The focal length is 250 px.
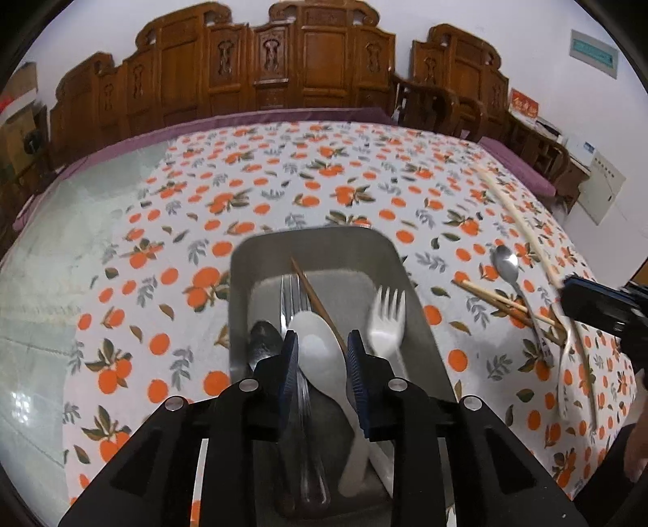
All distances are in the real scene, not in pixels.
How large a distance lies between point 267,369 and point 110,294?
0.779ft

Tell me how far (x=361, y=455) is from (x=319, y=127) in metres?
0.581

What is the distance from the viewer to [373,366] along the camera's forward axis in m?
0.091

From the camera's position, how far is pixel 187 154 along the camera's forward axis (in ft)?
1.301

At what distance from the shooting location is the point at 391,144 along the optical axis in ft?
1.498

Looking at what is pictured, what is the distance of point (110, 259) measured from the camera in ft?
0.742

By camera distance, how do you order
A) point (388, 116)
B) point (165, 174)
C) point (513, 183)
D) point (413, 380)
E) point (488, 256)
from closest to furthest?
point (413, 380) < point (488, 256) < point (165, 174) < point (513, 183) < point (388, 116)

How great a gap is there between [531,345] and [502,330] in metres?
0.046

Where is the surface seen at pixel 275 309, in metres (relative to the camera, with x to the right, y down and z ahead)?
(-0.040, 0.028, 0.203)

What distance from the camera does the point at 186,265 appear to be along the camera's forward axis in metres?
0.229

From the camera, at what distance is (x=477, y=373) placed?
0.577ft

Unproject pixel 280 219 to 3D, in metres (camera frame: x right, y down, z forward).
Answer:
(-0.050, -0.065, 0.279)

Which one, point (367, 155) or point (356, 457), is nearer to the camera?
point (356, 457)

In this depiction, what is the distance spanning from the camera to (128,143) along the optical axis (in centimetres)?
79.2

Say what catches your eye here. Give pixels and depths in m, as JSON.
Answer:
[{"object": "white spoon", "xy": [324, 357], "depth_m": 0.165}, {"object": "brown chopstick", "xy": [312, 296], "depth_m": 0.197}]

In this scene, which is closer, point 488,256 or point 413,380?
point 413,380

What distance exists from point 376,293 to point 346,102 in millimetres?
1129

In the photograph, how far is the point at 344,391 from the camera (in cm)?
16.1
